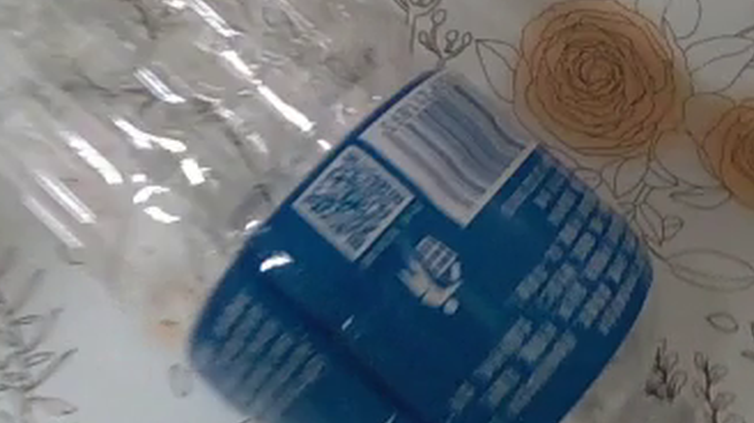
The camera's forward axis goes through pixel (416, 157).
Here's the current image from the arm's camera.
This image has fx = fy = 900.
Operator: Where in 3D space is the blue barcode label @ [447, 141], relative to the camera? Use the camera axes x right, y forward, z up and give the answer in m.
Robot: (0.004, 0.127, 0.002)
